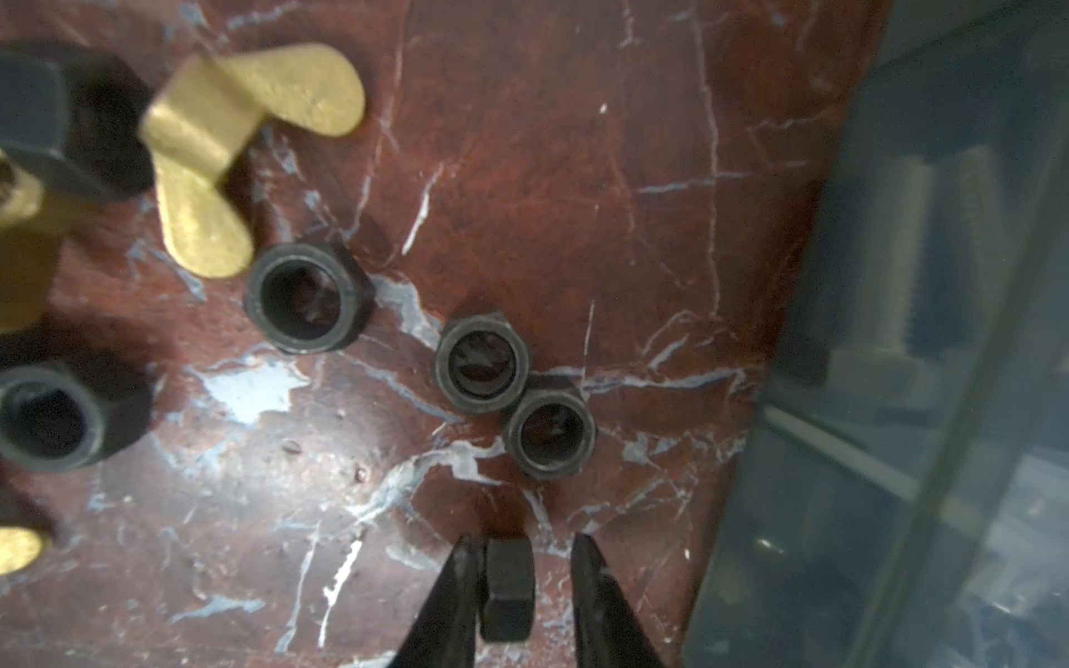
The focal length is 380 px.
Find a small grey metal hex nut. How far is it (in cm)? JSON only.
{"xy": [480, 355], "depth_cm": 9.2}
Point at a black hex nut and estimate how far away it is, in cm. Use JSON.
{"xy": [306, 321], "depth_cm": 8.2}
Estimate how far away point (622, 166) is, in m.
0.088
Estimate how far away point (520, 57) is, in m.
0.081
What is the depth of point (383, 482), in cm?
9.6
